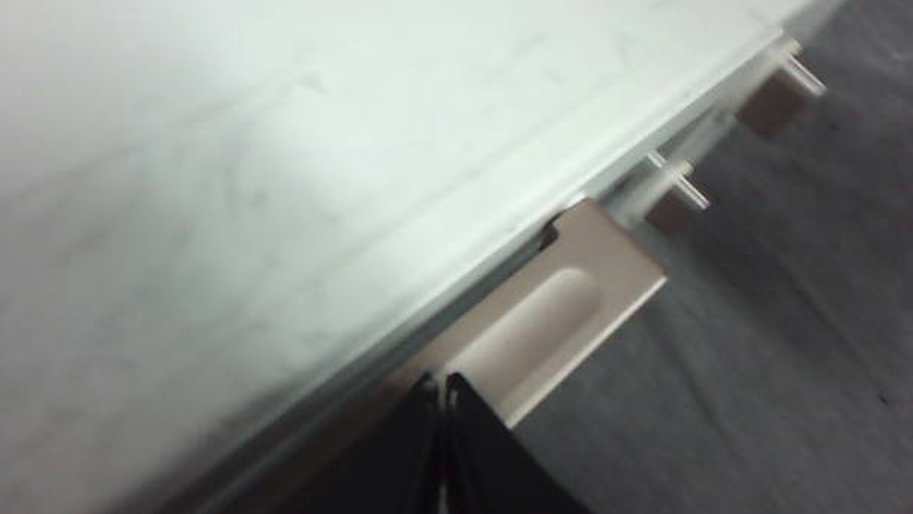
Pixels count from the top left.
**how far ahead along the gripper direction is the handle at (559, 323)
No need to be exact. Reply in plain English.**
2 cm along the approach axis.

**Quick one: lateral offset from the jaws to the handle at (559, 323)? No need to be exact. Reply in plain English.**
It comes to 2 cm to the right.

